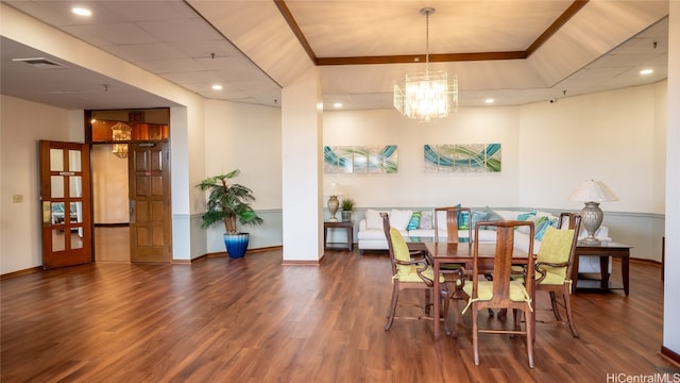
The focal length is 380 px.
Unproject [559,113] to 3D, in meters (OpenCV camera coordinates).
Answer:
(4.41, -1.57, 7.62)

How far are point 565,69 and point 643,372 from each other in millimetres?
4476

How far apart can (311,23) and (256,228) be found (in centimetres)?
435

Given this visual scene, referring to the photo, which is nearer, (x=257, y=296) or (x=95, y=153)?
(x=257, y=296)

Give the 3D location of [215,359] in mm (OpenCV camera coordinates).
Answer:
(-989, 1325, 3000)

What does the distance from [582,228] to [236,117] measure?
6253 millimetres

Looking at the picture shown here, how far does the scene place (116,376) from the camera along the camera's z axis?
9.02 ft

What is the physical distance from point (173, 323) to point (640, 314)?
4.80 meters

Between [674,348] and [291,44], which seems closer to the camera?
[674,348]

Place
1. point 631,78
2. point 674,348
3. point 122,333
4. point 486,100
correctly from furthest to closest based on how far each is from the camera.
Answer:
point 486,100
point 631,78
point 122,333
point 674,348

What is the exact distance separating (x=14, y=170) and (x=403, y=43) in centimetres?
630

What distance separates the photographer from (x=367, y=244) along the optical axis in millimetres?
7504

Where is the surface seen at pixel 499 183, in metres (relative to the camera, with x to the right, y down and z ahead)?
(3.49, -0.17, 8.26)

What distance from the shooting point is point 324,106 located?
8250 millimetres

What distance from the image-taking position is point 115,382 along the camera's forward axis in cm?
266

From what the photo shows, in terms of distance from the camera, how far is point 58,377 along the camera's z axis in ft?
8.98

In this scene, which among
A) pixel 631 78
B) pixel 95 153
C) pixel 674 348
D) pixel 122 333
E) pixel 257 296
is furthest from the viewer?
pixel 95 153

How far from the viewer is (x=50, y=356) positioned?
3.06m

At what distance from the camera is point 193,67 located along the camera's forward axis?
17.3 feet

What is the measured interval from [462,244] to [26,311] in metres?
4.85

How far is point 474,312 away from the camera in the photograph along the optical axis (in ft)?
9.70

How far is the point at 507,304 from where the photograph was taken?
9.65ft

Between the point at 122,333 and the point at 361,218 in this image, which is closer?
the point at 122,333
